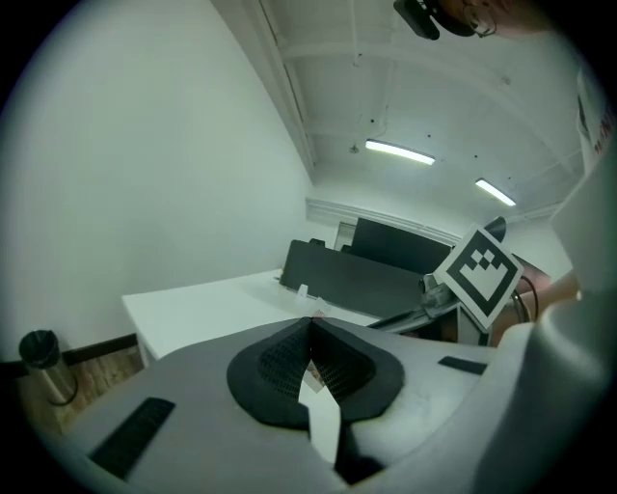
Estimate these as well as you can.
> Which is closer to where the photo was taken from, the spot at pixel (224, 257) or the spot at pixel (423, 184)?
spot at pixel (224, 257)
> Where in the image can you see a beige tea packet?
No beige tea packet visible.
> Find the distance between the spot at pixel (395, 151) and the spot at pixel (396, 215). (in feet)
4.5
> Which of the dark partition at (371, 278) and the spot at pixel (219, 195) is at the greater distance from the camera?
spot at pixel (219, 195)
